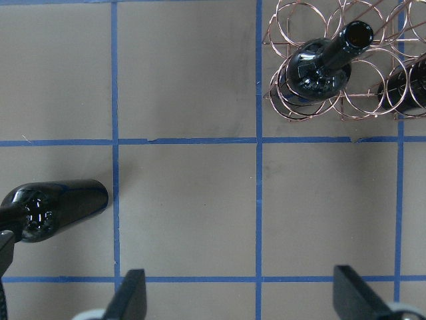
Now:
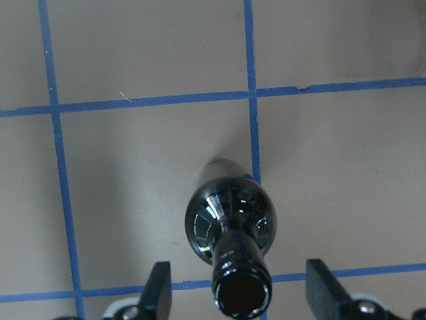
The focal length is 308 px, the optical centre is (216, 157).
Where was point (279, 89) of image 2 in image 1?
[135, 139]
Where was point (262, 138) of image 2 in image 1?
[121, 174]
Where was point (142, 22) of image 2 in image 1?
[40, 88]
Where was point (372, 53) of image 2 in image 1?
[202, 118]
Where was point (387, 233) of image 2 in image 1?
[213, 251]
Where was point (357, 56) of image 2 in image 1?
[190, 120]
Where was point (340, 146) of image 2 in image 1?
[178, 183]
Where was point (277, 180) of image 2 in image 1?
[131, 205]
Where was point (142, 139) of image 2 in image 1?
[35, 168]
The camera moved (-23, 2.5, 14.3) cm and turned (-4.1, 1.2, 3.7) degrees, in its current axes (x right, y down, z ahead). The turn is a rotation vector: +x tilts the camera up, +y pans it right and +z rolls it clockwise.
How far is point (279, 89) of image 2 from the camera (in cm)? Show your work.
Same point in image 1: (135, 139)
Lens distortion: small
With the camera's turn undone = (135, 139) rotated by (4.1, -1.2, -3.7) degrees = (126, 122)
Shift in x = 126 - 279 = -153 px
Pixels from centre = 126 - 216 = -90 px
Depth = (focal length * move right - pixels from centre * move ahead) / shift = (308 * (-23) - (-90) * 14.3) / (-153) = (-7084 - (-1287)) / (-153) = -5797 / (-153) = 37.9 cm
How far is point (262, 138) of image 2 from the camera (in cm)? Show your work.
Same point in image 1: (121, 174)
Lens distortion: small
With the camera's turn undone = (121, 174) rotated by (4.1, -1.2, -3.7) degrees = (115, 158)
Shift in x = 115 - 262 = -147 px
Pixels from centre = 115 - 216 = -101 px
Depth = (focal length * move right - pixels from centre * move ahead) / shift = (308 * (-23) - (-101) * 14.3) / (-147) = (-7084 - (-1444.3)) / (-147) = -5639.7 / (-147) = 38.4 cm
